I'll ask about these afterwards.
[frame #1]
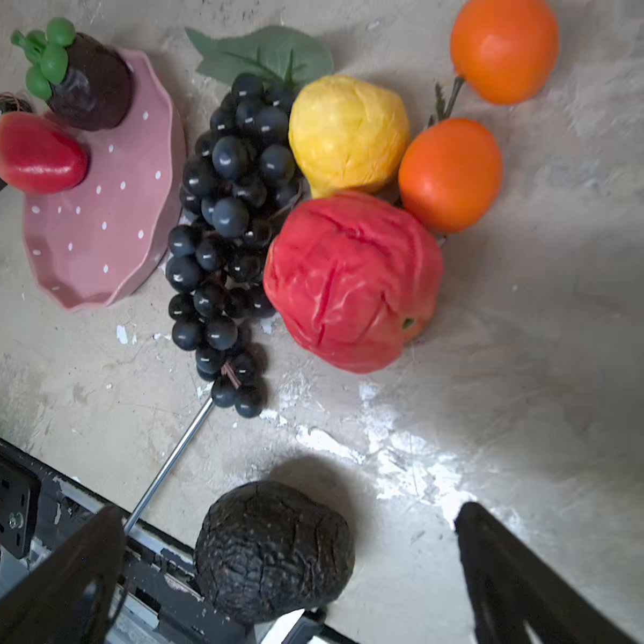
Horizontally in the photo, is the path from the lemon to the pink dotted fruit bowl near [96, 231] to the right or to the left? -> left
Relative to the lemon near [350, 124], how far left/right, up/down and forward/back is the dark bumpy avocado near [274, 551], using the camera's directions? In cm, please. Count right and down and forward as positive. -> (-3.2, 17.3, 0.8)
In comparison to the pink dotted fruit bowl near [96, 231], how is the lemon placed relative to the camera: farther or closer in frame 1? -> closer
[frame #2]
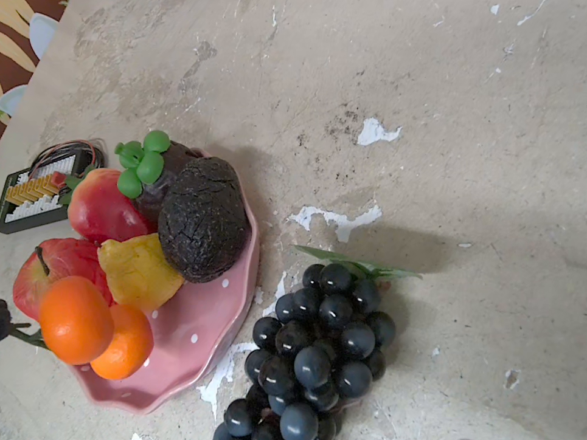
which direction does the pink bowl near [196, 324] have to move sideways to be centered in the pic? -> right
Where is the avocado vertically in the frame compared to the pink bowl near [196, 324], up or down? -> up
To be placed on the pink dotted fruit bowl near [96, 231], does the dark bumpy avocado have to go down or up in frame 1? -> up
